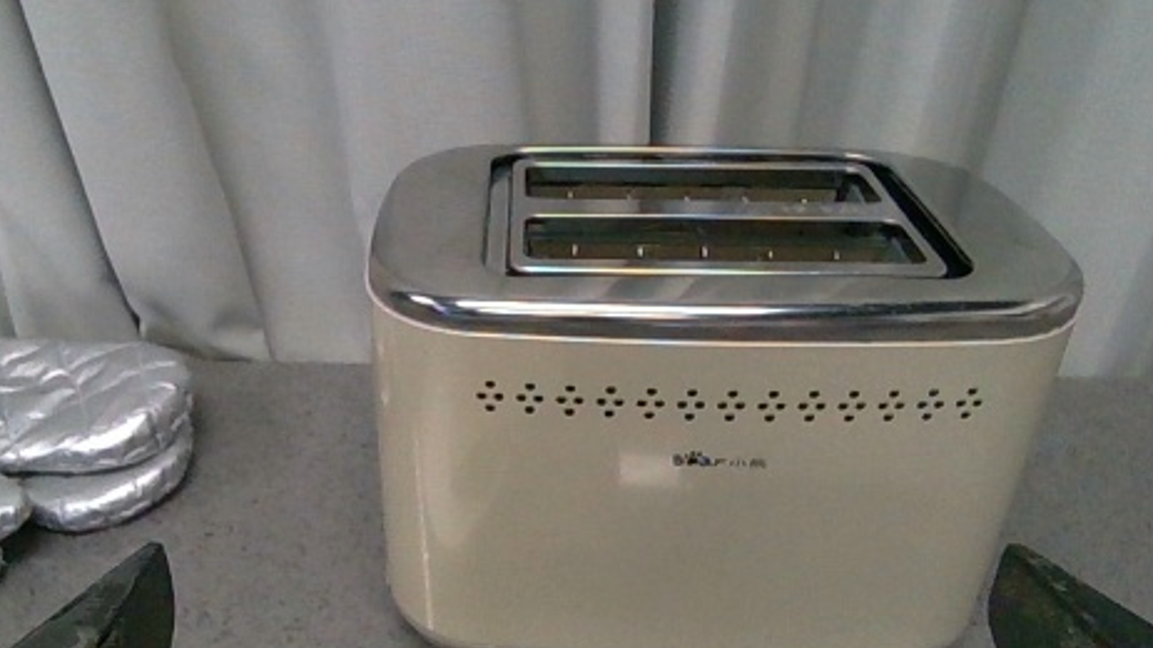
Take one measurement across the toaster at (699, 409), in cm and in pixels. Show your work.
True size ≈ 23.1 cm
Edge pixels: (377, 409), (1042, 409)
Size in pixels = 1042 - 377 = 665 px
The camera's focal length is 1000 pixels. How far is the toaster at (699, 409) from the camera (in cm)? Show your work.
Depth = focal length * true size / size in pixels = 1000 * 23.1 / 665 = 34.7 cm
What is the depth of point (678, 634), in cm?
38.7
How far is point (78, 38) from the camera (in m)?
0.500
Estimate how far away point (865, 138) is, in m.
0.570
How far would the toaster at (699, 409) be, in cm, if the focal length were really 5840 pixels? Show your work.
Depth = focal length * true size / size in pixels = 5840 * 23.1 / 665 = 202.9 cm
